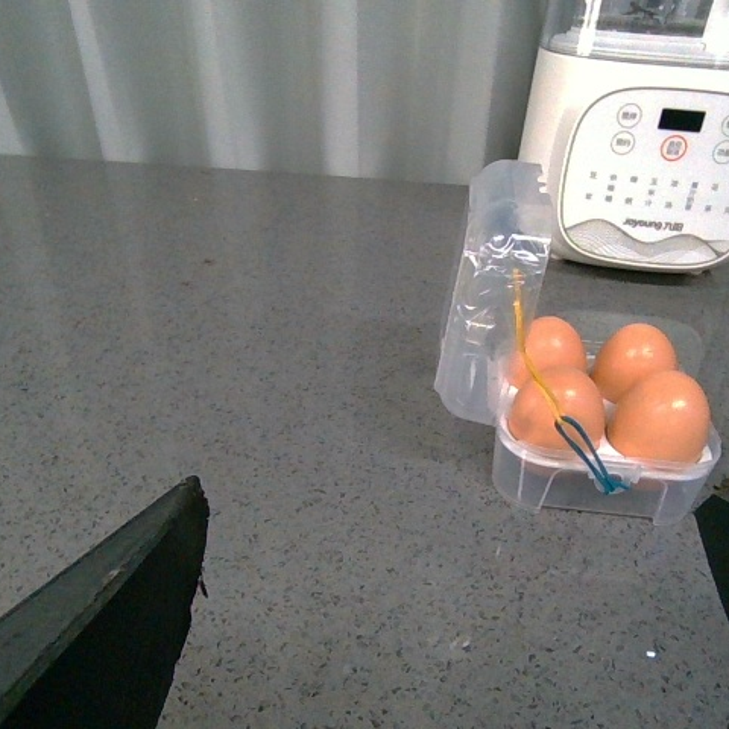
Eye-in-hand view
Does the egg located at (661, 418) come before or after the image centre in a left-to-right scan?
=> after
Relative to the egg located at (661, 418), is the camera's pointing error a leftward one?
=> yes
To move the white kitchen machine located at (664, 102) closer to the middle of the picture, which way would it have to go, left or right?
=> left
To move the white kitchen machine located at (664, 102) toward the frame edge it is already nearest, should the wrist yaw left or right?
=> left
